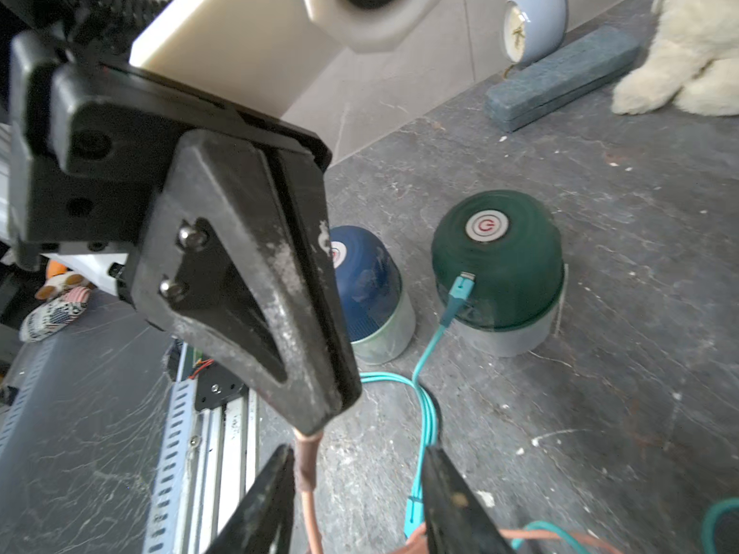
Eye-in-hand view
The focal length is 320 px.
* **larger camera distance the point at column 451, row 338 or the point at column 105, row 8:** The point at column 451, row 338
* **larger camera distance the point at column 25, row 174 or the point at column 691, row 420:** The point at column 691, row 420
* **larger camera distance the point at column 131, row 433 or the point at column 207, row 336:** The point at column 131, row 433
